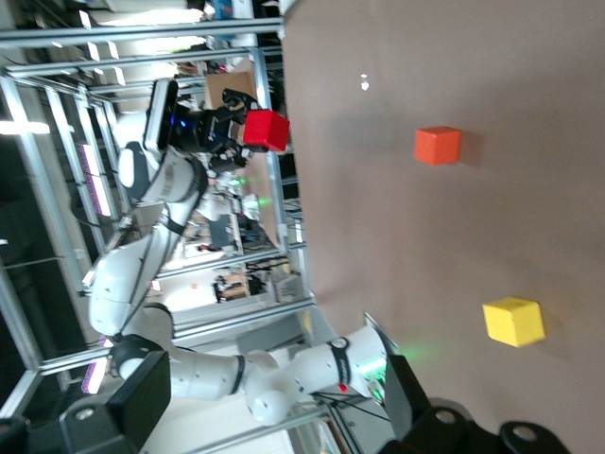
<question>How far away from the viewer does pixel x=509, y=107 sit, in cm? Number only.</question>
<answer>47.2</answer>
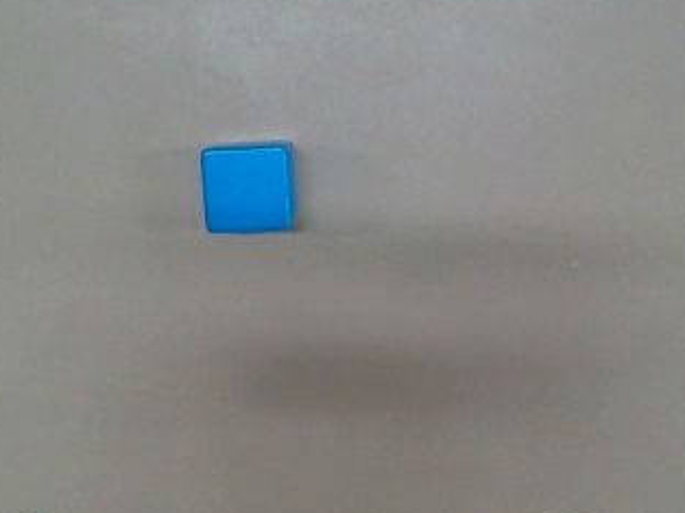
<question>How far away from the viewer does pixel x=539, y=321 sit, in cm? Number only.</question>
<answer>55.1</answer>
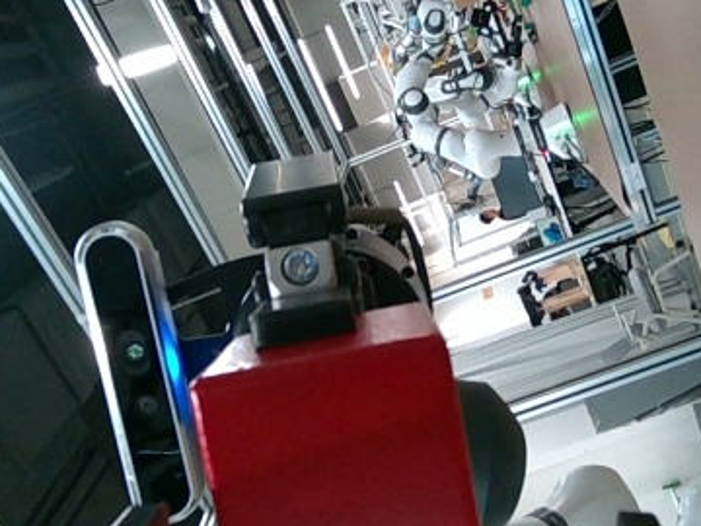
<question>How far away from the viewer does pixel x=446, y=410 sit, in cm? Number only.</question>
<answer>15.2</answer>
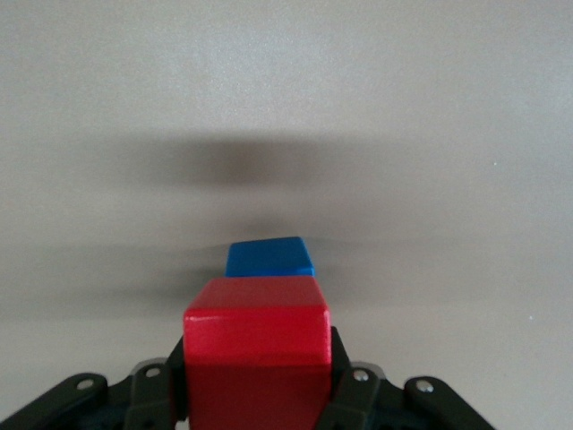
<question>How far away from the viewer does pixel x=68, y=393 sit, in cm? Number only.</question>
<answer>10.2</answer>
